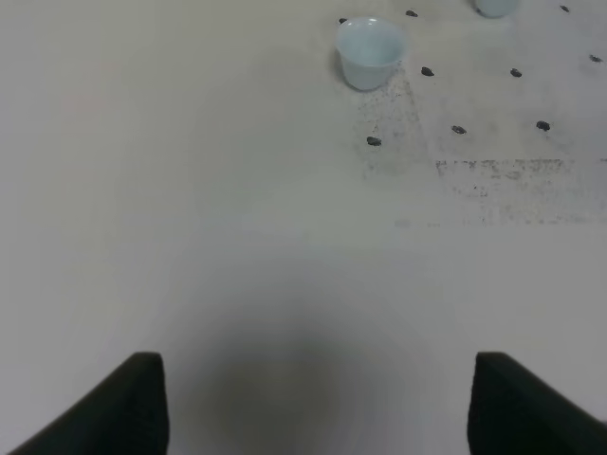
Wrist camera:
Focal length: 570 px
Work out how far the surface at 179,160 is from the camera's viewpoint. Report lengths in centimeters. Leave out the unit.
42.3
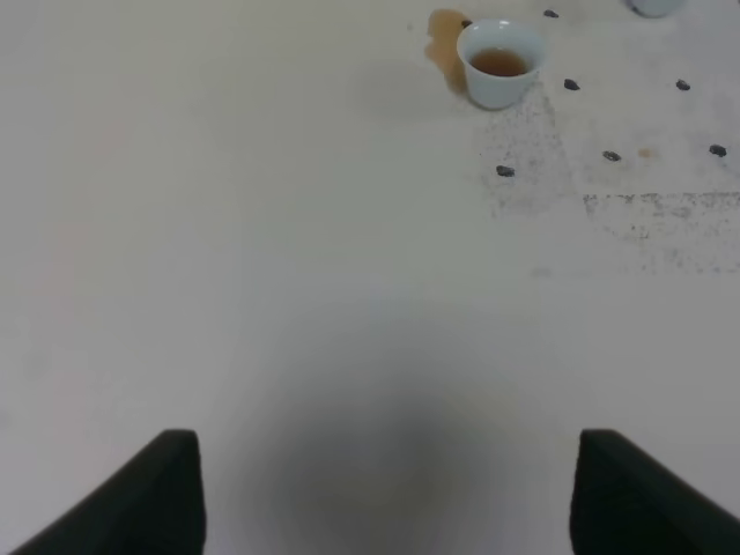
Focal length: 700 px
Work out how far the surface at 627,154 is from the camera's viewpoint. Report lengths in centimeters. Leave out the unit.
45.8
